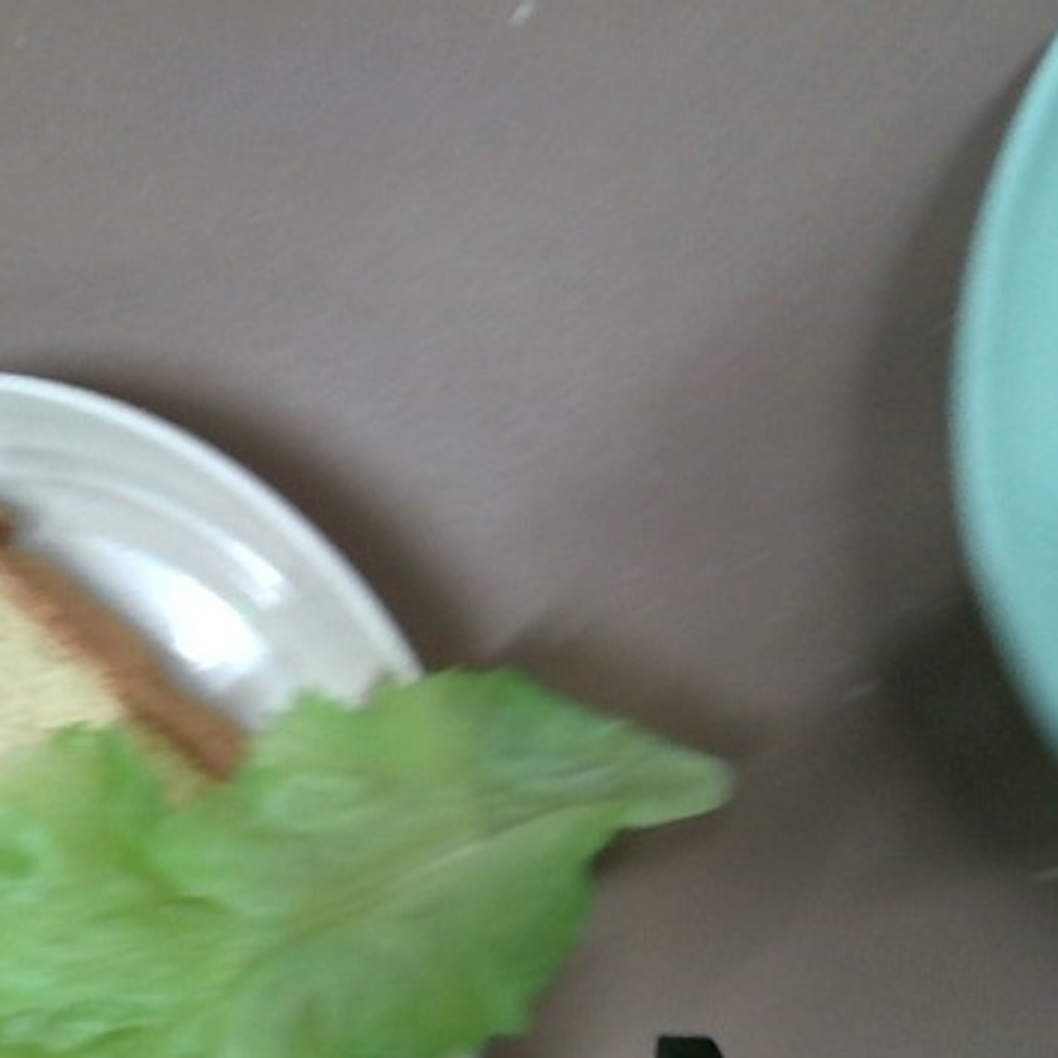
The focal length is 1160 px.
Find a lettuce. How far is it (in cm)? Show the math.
Location: (189, 982)
Edge pixels: (2, 770), (440, 1057)
Size in the image = √((440 - 2)² + (1057 - 770)²) = 524 px
Actual size ≈ 8.8 cm
Distance = focal length · actual size / size in the image = 1160 · 8.8 / 524 = 19.5 cm
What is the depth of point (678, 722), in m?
0.215
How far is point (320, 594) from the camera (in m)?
0.205
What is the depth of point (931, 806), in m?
0.206
